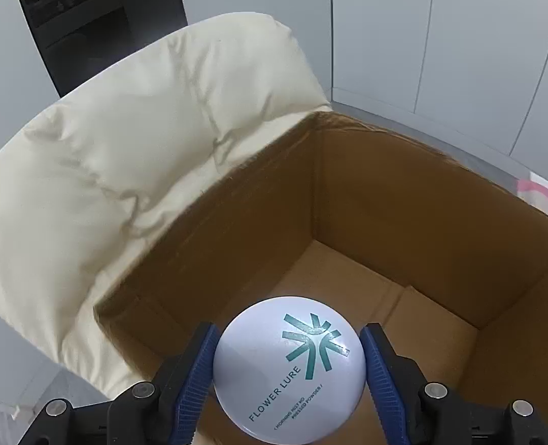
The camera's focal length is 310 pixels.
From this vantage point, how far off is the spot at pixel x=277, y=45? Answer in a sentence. The distance from the camera to the spot at pixel x=277, y=45 is 0.379 m.
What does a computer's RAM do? Temporarily stores data in use
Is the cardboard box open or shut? Open
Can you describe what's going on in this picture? A gripper holds a round white item with green and dark lettering over a brown cardboard box, with a puffy cream cushion beside it.
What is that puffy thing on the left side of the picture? It looks like a cream-colored padded cushion.
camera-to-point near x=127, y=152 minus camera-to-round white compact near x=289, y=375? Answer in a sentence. Relative to the camera, the point near x=127, y=152 is deeper than the round white compact near x=289, y=375 by 0.208 m.
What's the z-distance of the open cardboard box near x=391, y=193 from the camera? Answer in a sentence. The open cardboard box near x=391, y=193 appears at a camera distance of 0.311 m.
